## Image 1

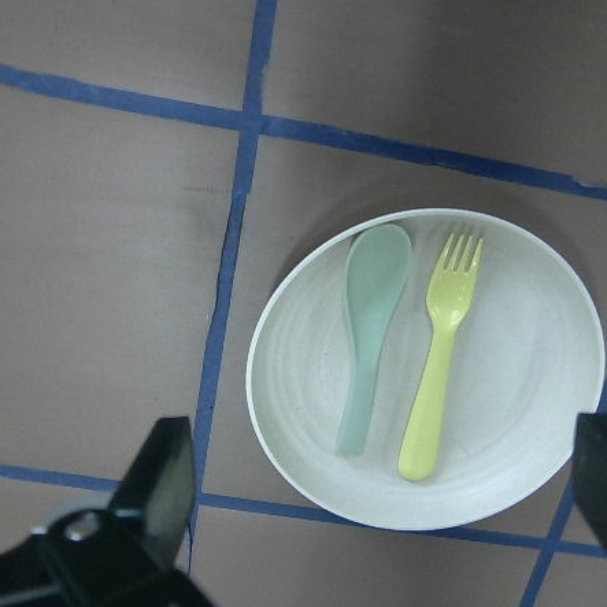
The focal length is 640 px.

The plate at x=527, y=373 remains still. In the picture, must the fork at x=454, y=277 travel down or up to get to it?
Down
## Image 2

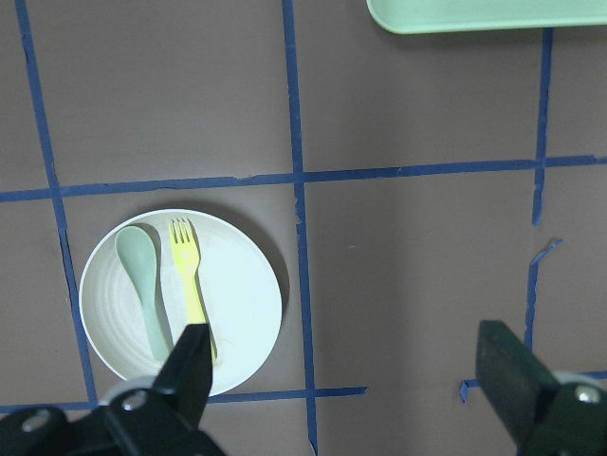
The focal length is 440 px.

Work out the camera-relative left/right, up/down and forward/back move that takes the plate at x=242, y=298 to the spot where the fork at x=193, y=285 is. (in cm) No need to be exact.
Left 5 centimeters / up 2 centimeters / back 1 centimeter
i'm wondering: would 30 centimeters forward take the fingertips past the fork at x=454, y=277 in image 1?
Yep
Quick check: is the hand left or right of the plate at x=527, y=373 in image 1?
Left
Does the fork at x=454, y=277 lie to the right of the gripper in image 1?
Yep
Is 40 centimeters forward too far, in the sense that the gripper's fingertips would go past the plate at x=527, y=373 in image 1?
Yep
